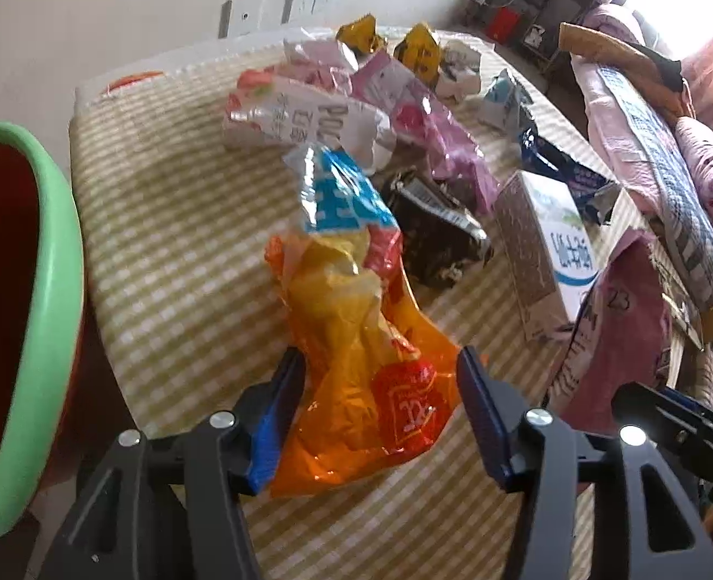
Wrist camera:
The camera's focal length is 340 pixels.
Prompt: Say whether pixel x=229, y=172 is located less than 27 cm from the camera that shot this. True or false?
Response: true

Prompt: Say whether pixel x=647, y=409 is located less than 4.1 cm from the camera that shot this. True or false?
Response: false

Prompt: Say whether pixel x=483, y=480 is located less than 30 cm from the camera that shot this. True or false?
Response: true

